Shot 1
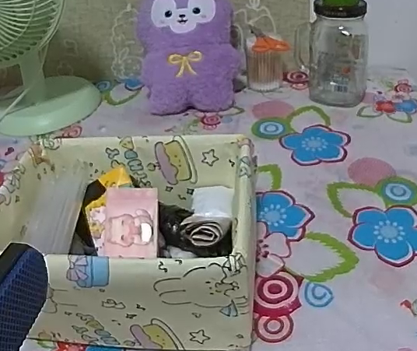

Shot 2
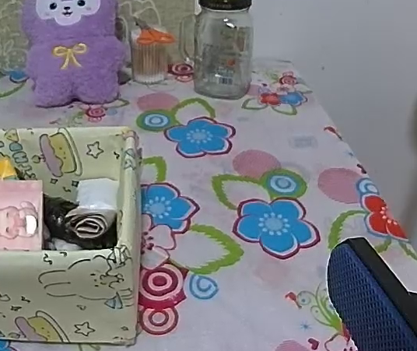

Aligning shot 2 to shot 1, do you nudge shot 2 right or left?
Right
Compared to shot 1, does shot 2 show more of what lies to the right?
Yes
